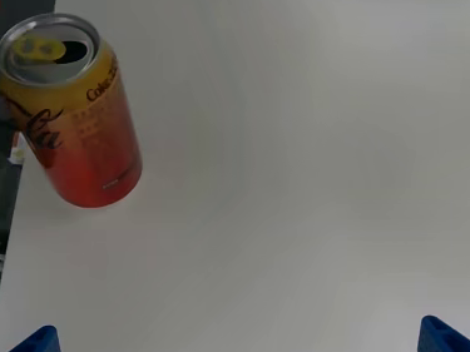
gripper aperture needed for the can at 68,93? Something like 61 mm.
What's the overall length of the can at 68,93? About 125 mm, I think.
